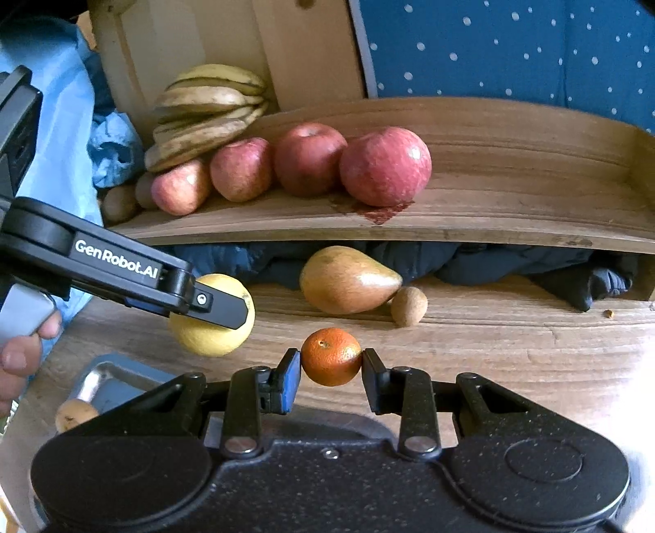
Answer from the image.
1. Please estimate how far point (140, 63) lies from point (340, 55).
[A] 156mm
[B] 265mm
[C] 92mm
B
2. Camera-to-point (230, 202) range?
[A] 192mm
[B] 288mm
B
3. camera to point (340, 55) distance pls
[A] 130mm
[B] 221mm
B
